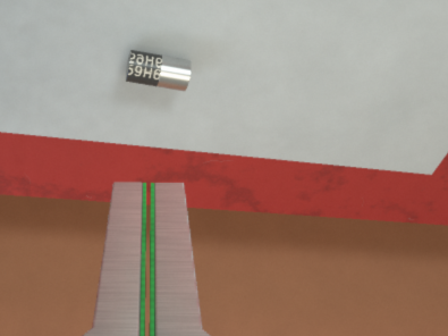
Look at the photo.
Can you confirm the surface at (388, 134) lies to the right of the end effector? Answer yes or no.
Yes.

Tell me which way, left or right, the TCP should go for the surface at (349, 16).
Right.

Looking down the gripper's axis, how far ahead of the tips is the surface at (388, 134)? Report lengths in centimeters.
28.8 cm.

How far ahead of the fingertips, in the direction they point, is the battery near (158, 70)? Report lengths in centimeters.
26.5 cm.

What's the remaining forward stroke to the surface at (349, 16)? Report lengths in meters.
0.289 m.

